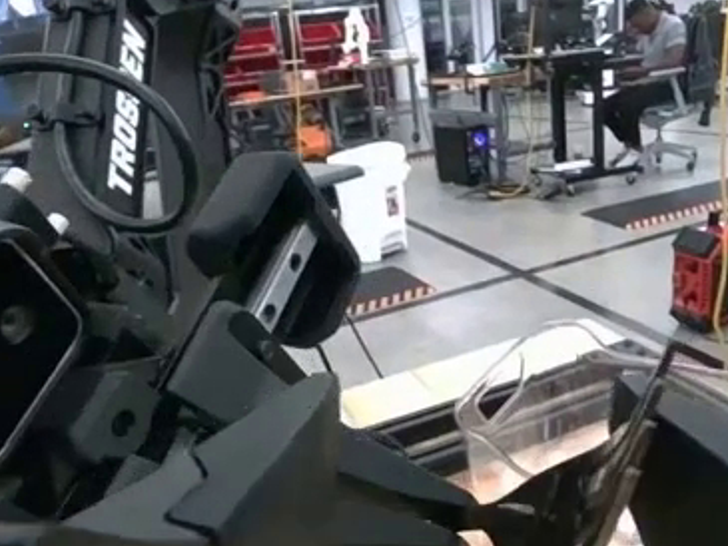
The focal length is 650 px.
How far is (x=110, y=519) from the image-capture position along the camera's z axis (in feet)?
0.204

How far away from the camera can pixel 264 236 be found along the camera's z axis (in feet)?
0.687

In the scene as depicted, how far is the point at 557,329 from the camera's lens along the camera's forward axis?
704mm

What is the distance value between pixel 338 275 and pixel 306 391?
0.134 m

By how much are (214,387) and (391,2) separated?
520.5 cm

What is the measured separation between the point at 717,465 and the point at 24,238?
0.466ft

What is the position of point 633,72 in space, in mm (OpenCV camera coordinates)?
(1873, -1389, 4370)

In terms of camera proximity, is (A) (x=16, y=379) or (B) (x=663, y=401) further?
(A) (x=16, y=379)

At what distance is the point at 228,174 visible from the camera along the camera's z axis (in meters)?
0.206

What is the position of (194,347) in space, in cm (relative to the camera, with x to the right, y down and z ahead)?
(-4.1, 1.9, 16.2)

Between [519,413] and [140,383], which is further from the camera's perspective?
[519,413]

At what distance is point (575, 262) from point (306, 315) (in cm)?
309.0

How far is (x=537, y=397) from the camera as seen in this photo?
555mm

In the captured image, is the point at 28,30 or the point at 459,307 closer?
the point at 28,30

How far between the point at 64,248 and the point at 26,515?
0.212 feet

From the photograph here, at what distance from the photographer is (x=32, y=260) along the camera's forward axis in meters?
0.152

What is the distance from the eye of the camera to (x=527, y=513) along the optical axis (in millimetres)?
124

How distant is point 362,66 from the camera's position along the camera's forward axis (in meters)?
5.040

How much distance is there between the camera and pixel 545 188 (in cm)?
428.2

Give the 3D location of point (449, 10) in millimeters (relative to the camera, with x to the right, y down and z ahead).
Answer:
(656, -1970, 4871)

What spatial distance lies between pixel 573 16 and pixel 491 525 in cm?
448.3

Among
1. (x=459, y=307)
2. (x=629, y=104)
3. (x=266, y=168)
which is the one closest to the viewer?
(x=266, y=168)

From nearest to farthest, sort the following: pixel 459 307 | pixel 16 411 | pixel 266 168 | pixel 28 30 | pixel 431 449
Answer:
pixel 16 411 → pixel 266 168 → pixel 431 449 → pixel 28 30 → pixel 459 307
